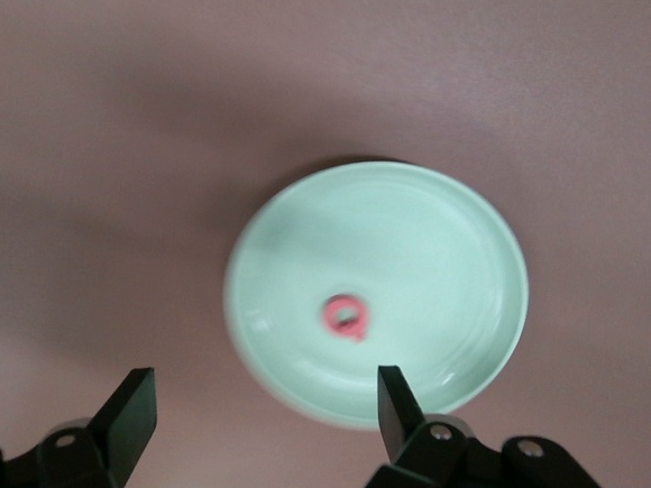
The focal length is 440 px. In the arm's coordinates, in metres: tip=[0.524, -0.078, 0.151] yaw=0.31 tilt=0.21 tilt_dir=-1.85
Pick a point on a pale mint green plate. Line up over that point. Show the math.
Pale mint green plate: pixel (397, 236)
Where the gripper would land: (301, 244)
Error right in the picture ≈ 0.067 m
Error up in the picture ≈ 0.008 m
Picture right, in the arm's axes = (cos(yaw), sin(yaw)) = (cos(0.31), sin(0.31)) = (0.952, 0.305)
Picture up, in the arm's axes = (-sin(yaw), cos(yaw)) = (-0.305, 0.952)
Move = error right · picture right + error up · picture up = 0.067 · (0.952, 0.305) + 0.008 · (-0.305, 0.952) = (0.061, 0.028) m
New position = tip + move = (0.524, -0.078) + (0.061, 0.028) = (0.585, -0.050) m
Distance to move = √(0.061² + 0.028²) = 0.067 m
Already lined up (within 0.02 m)? 0.067 ≥ 0.02, so no
